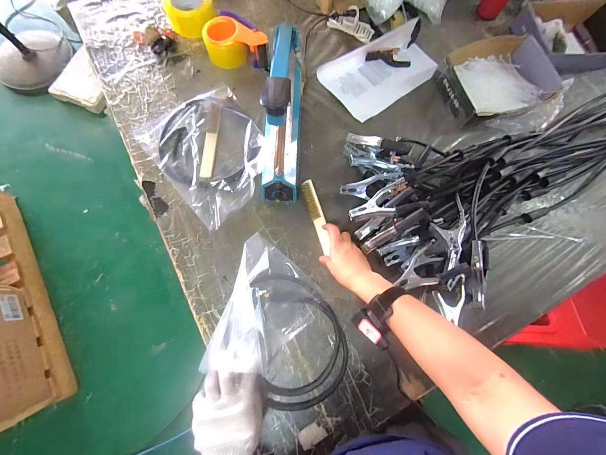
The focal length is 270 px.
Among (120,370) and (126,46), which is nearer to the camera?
(126,46)

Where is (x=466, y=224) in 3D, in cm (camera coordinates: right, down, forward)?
(32.8, -0.5, 54.2)

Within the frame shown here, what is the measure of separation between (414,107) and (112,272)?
1.394 m

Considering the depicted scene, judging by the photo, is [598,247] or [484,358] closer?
[484,358]

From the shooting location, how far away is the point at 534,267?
59.3 cm

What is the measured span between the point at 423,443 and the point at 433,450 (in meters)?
0.019

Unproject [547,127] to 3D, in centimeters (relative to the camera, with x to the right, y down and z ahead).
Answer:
(58.6, -23.9, 64.6)

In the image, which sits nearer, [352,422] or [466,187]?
[352,422]

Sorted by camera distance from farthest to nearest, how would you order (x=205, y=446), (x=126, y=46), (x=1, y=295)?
(x=1, y=295)
(x=126, y=46)
(x=205, y=446)

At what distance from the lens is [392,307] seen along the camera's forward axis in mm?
395

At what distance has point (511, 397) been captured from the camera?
0.270 meters

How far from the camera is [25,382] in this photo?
0.936 metres

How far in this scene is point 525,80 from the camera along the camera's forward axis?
0.693 meters

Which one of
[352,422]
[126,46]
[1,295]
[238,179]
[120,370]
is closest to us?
[352,422]

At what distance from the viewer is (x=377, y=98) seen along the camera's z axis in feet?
2.221

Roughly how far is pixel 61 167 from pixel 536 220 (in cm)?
195.0

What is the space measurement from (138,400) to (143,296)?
0.436m

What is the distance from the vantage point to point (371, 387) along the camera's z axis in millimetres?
503

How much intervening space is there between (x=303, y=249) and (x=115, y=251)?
1.124 m

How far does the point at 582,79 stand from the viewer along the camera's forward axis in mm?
730

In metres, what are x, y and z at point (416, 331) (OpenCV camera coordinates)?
(0.148, 0.137, 0.354)

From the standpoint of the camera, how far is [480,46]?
67.7 cm

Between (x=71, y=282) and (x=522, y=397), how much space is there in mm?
1568
